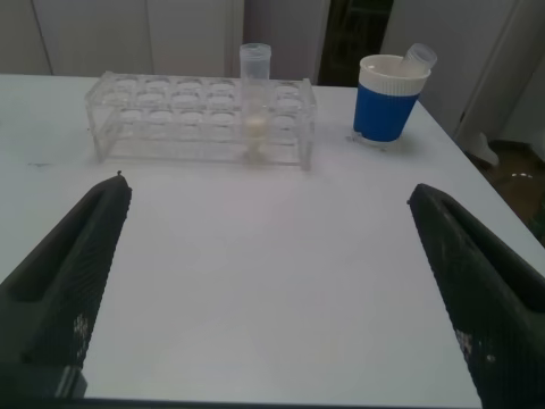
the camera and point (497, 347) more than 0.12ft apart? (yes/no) yes
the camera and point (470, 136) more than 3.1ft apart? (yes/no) yes
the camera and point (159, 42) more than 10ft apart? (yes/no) no
